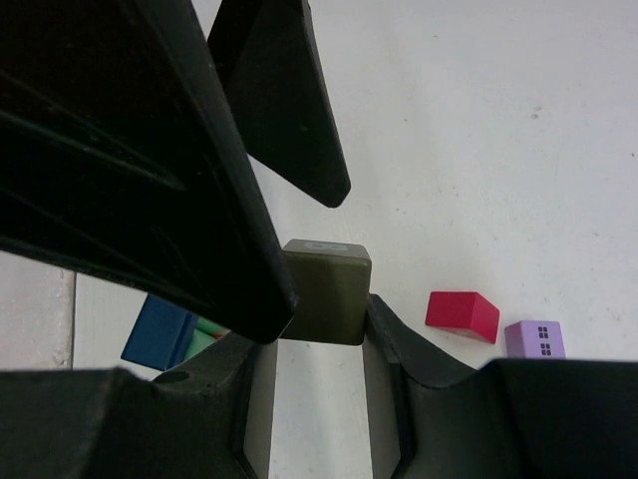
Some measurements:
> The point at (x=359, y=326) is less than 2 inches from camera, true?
no
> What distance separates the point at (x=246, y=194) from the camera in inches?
2.8
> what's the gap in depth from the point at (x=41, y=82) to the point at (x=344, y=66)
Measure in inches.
14.4
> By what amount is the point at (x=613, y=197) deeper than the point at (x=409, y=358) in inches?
11.0
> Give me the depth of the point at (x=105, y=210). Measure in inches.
2.7
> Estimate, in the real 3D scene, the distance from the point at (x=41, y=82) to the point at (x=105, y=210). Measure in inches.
0.8
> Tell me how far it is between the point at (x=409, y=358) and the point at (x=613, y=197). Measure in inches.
15.0
